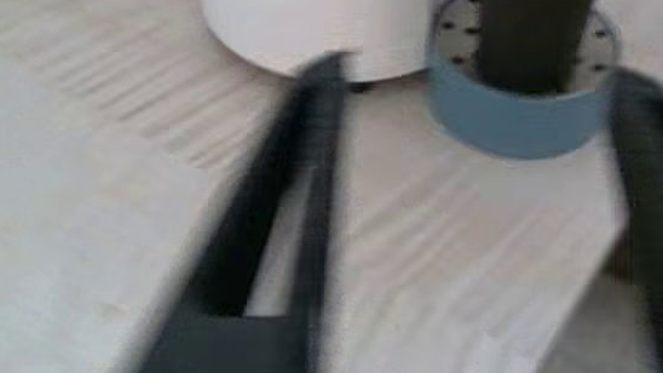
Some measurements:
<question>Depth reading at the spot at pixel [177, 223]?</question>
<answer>19.1 inches</answer>
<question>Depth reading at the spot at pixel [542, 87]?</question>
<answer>18.8 inches</answer>
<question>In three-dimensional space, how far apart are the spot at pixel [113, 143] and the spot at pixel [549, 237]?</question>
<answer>11.3 inches</answer>
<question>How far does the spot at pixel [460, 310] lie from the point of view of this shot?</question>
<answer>17.1 inches</answer>
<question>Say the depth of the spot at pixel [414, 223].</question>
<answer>18.7 inches</answer>
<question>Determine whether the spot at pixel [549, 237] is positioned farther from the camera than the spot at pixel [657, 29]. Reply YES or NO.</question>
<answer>NO</answer>
